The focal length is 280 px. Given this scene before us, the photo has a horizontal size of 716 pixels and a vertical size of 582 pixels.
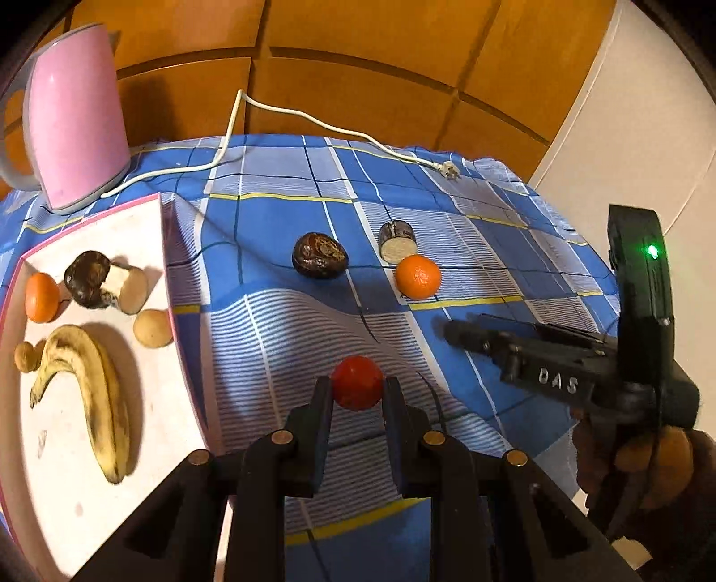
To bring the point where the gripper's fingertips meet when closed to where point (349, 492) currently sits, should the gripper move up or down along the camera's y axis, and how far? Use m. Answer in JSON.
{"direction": "down", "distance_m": 0.064}

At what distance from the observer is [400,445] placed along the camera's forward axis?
3.04 inches

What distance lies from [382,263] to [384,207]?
10.2cm

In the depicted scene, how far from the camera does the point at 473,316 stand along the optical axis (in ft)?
0.796

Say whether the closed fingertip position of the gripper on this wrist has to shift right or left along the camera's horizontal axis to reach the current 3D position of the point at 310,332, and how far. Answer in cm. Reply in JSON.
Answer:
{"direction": "left", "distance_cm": 2.6}

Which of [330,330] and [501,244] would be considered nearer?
[330,330]

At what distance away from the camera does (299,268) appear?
209mm

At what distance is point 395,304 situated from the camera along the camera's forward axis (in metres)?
0.226

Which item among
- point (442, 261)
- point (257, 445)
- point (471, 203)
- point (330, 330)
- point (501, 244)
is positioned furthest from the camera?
point (471, 203)

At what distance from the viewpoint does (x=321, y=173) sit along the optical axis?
12.96 inches

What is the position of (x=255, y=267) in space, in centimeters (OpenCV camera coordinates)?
(-6.9, -3.1, 17.8)

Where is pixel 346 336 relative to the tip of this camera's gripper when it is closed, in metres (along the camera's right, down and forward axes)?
(-0.006, -0.020, 0.031)

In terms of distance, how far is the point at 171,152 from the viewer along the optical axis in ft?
0.929

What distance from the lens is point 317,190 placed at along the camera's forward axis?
0.987ft

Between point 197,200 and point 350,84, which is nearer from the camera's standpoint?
point 197,200

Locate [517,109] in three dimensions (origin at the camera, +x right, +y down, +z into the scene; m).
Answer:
(0.386, -0.484, 0.438)

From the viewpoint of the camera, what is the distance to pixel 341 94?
37.1 cm

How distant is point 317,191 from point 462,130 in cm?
42.6

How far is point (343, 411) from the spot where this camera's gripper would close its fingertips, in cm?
3.6

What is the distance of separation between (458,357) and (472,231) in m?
0.216

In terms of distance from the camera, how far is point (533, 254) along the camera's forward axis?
1.217ft

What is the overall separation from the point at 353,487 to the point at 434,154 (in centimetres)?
59.8

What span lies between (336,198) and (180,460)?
29.2 cm

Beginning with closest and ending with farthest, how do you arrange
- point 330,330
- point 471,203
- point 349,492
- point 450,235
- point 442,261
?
1. point 349,492
2. point 330,330
3. point 442,261
4. point 450,235
5. point 471,203

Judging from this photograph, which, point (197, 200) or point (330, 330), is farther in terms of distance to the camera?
point (197, 200)

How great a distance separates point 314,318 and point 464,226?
279 millimetres

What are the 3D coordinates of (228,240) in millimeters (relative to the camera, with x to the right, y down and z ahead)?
(-99, -55, 191)
